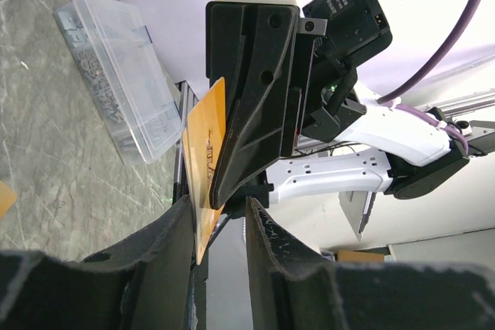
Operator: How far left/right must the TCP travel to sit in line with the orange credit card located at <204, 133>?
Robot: Left: 0.3 in
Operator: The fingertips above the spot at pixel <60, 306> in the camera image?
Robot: Yes
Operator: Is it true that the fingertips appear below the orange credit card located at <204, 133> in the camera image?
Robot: Yes
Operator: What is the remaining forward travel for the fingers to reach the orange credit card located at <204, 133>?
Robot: Around 0.9 in
